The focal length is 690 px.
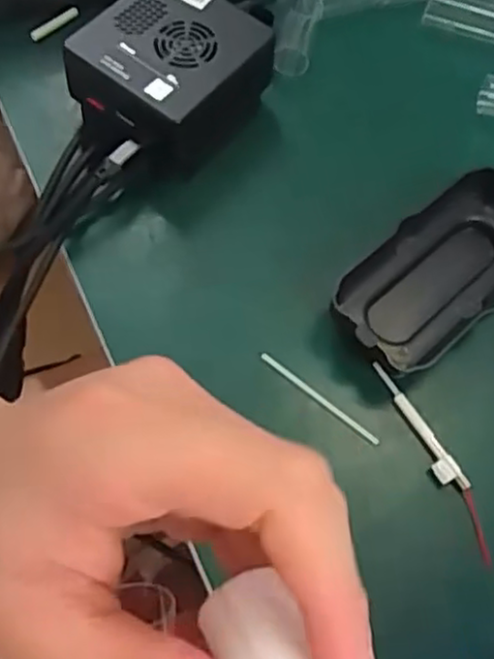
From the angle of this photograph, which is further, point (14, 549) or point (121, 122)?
point (121, 122)

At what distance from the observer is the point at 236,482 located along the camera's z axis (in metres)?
0.127

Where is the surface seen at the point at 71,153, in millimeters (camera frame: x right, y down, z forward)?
(-87, -88, 337)

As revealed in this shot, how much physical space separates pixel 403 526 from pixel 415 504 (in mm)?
10

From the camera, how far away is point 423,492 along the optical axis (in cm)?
29.4

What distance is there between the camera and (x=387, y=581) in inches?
11.17

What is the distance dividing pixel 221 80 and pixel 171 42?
1.24 inches

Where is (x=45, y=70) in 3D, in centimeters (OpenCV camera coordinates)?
(-11.1, -14.2, 36.4)

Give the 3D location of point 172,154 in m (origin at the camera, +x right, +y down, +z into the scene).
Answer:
(-0.036, -0.085, 0.330)

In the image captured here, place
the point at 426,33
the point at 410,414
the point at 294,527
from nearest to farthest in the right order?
the point at 294,527
the point at 410,414
the point at 426,33

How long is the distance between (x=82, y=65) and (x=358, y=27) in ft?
0.579

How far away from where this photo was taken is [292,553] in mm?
129

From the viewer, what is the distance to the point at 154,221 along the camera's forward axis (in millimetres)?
342

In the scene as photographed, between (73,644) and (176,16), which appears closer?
(73,644)

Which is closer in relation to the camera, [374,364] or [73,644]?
[73,644]

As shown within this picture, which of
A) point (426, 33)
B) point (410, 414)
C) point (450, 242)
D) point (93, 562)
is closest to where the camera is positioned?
point (93, 562)

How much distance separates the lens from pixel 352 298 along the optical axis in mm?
306

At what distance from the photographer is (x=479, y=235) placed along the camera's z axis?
33.4 cm

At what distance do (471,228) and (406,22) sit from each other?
149 millimetres

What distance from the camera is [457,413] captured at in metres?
0.308

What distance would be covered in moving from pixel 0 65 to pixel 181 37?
11.7cm

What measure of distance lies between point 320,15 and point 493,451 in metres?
0.255

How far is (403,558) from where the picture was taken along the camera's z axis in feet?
0.938
